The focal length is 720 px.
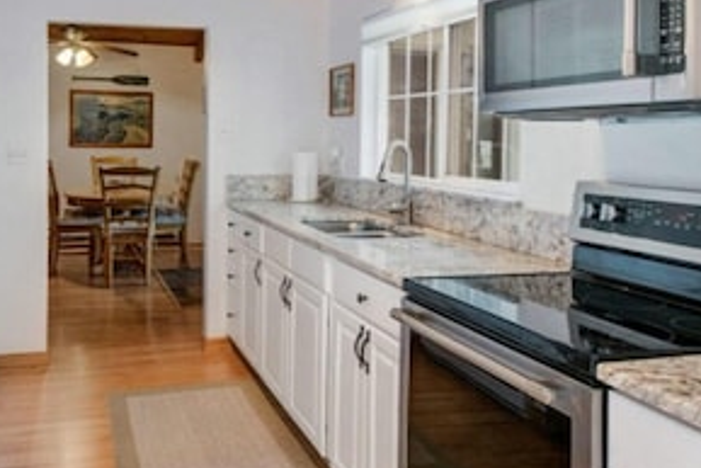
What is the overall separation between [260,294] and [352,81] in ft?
4.34

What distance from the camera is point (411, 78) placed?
357cm

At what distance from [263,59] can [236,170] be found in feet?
2.32

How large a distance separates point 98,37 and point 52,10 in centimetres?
298

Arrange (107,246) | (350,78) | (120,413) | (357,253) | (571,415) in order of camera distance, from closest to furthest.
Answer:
(571,415)
(357,253)
(120,413)
(350,78)
(107,246)

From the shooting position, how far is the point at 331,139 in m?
4.33

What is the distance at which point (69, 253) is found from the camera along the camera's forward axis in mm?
7072

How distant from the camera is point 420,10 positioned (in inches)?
130

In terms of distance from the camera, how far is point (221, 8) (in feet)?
13.7

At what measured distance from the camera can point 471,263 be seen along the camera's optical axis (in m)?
2.29

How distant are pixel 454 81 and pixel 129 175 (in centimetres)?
359

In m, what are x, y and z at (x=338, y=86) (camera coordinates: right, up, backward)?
(-0.08, 0.89, -4.19)

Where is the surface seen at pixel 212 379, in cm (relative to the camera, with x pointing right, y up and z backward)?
(-74, -74, -380)

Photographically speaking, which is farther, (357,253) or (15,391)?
(15,391)

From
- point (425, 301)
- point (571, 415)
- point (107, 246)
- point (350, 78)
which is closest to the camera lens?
point (571, 415)

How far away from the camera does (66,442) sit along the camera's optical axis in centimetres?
300

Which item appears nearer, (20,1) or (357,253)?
(357,253)

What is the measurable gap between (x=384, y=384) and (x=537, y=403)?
2.55 ft

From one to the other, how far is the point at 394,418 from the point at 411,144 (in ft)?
5.60

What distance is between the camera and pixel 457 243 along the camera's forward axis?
8.95ft

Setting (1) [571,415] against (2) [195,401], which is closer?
(1) [571,415]

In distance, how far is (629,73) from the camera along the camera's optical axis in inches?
57.9

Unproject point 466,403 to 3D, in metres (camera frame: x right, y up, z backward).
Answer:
(0.26, -0.38, -1.73)
